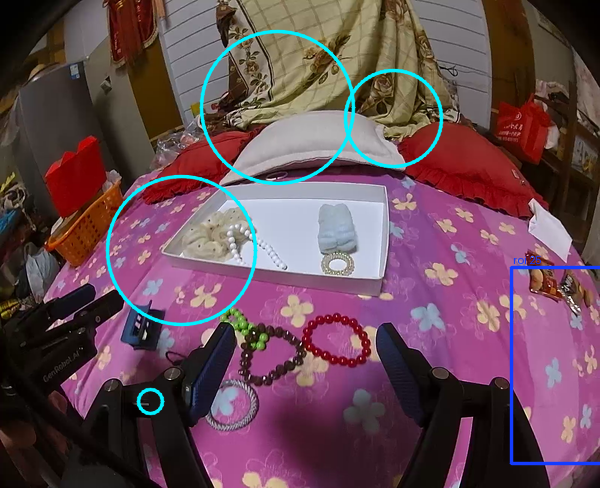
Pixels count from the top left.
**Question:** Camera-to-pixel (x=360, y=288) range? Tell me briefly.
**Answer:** About 25.0 cm from the camera.

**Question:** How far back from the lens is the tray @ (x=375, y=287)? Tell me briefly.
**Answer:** Maybe 24.3 cm.

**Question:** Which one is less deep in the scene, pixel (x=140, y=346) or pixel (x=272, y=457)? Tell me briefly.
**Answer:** Going with pixel (x=272, y=457).

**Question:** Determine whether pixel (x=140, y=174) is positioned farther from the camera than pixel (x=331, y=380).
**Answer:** Yep.

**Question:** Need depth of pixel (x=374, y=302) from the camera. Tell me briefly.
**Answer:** Close to 24.9 cm.

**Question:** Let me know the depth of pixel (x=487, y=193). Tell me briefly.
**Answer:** Depth: 33.2 cm.

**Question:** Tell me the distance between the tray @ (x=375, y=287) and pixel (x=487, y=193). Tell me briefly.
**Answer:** They're about 34.4 cm apart.

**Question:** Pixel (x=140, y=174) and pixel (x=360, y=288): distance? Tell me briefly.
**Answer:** Roughly 188.0 cm.

